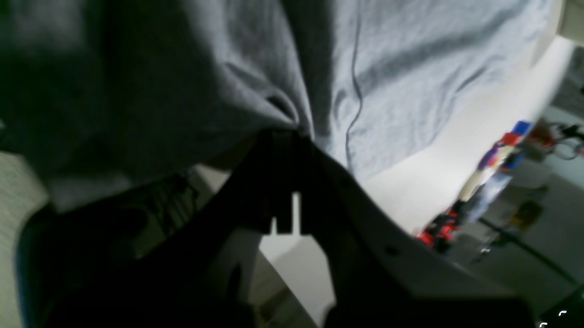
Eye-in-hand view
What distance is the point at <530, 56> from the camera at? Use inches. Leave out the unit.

17.3

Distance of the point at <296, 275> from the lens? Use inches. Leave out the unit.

10.8

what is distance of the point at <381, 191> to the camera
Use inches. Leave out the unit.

11.7

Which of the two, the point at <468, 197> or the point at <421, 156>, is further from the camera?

point at <468, 197>

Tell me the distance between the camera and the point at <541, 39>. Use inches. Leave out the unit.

16.8

